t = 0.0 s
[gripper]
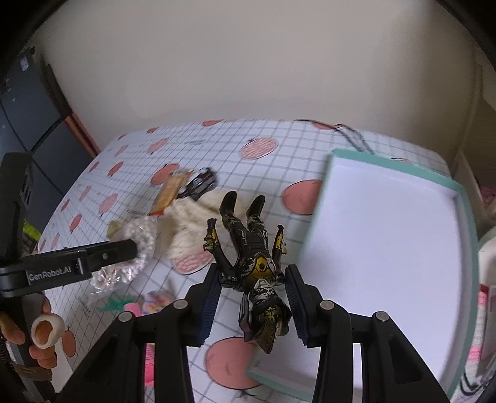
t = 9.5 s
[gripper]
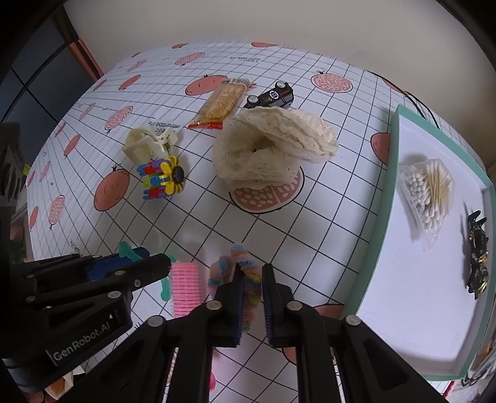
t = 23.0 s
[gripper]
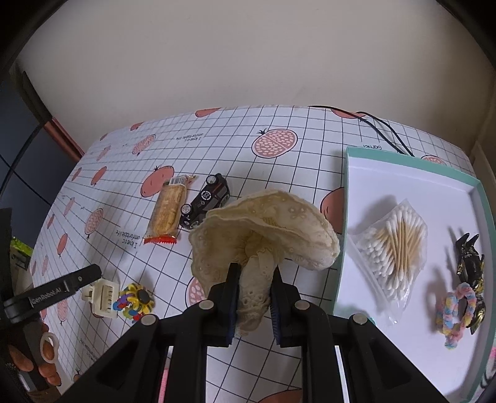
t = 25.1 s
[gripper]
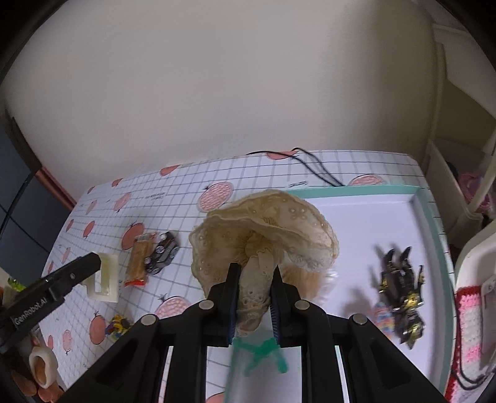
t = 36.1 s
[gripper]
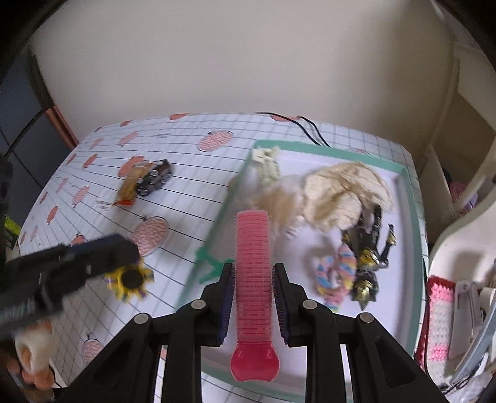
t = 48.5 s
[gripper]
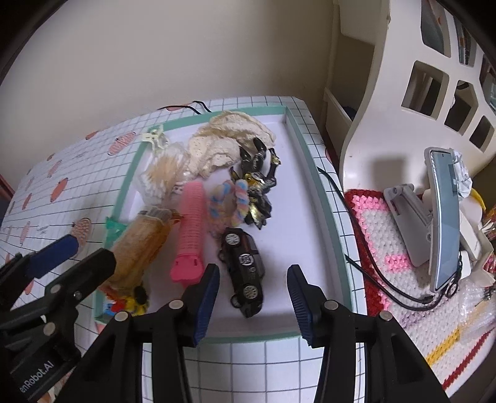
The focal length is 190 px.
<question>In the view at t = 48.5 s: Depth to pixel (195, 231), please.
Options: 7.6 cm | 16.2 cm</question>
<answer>16.2 cm</answer>
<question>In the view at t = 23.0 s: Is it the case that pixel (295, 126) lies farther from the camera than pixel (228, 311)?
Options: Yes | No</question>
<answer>Yes</answer>
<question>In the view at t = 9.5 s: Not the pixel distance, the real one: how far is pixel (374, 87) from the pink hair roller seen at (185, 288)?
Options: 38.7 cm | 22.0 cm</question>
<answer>38.7 cm</answer>
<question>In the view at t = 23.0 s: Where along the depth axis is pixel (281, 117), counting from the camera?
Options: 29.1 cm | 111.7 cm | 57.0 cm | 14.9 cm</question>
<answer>29.1 cm</answer>
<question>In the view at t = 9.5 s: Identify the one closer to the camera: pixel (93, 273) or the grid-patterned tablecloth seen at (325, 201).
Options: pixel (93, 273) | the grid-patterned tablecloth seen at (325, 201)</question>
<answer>pixel (93, 273)</answer>
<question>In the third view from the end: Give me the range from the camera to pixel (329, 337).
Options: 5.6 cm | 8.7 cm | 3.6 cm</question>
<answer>5.6 cm</answer>
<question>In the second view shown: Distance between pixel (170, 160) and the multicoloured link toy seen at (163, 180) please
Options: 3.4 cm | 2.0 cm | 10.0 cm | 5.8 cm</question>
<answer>2.0 cm</answer>
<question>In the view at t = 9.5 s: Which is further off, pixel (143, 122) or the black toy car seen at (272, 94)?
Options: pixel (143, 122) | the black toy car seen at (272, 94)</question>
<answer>pixel (143, 122)</answer>
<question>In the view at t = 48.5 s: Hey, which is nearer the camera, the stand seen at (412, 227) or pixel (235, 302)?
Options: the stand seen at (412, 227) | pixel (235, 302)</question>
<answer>pixel (235, 302)</answer>
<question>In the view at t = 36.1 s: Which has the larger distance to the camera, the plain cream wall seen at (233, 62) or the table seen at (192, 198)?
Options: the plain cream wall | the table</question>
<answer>the plain cream wall</answer>
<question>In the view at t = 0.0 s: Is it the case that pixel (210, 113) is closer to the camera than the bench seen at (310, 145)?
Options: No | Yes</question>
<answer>No</answer>
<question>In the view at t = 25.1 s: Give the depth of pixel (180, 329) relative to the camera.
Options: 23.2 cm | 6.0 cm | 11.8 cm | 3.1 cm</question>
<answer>6.0 cm</answer>
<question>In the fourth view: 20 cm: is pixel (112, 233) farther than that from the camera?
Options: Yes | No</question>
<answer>Yes</answer>
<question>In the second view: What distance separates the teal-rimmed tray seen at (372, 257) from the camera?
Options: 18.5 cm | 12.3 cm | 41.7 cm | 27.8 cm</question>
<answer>12.3 cm</answer>
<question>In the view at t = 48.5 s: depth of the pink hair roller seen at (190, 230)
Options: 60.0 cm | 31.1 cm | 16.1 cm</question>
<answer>16.1 cm</answer>
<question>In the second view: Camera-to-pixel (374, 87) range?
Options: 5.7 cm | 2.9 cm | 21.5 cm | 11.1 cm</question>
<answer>21.5 cm</answer>
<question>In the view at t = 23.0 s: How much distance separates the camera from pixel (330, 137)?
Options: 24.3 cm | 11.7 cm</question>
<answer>24.3 cm</answer>
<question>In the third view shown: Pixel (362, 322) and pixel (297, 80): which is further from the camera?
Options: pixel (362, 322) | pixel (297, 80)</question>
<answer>pixel (297, 80)</answer>
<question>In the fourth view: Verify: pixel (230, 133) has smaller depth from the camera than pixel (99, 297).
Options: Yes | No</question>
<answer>No</answer>
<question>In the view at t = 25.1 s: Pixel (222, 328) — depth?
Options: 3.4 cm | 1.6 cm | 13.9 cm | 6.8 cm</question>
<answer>6.8 cm</answer>
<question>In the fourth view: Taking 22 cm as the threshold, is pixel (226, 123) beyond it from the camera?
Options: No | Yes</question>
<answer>Yes</answer>
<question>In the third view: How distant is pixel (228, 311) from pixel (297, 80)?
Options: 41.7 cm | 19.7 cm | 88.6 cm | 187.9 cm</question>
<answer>41.7 cm</answer>
